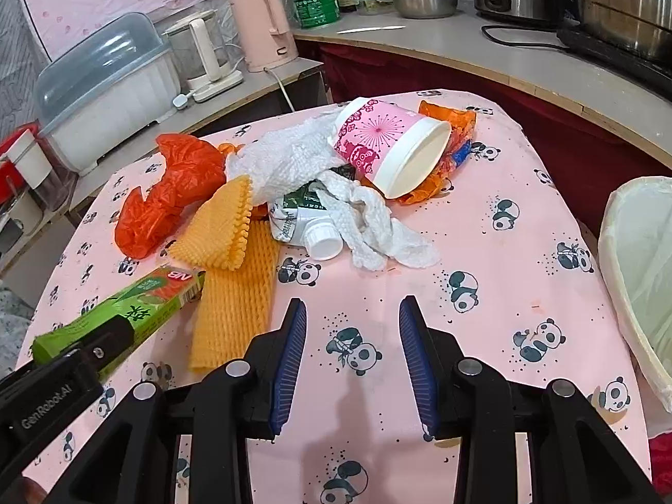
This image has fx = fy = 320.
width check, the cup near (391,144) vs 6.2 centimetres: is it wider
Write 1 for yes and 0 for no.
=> 1
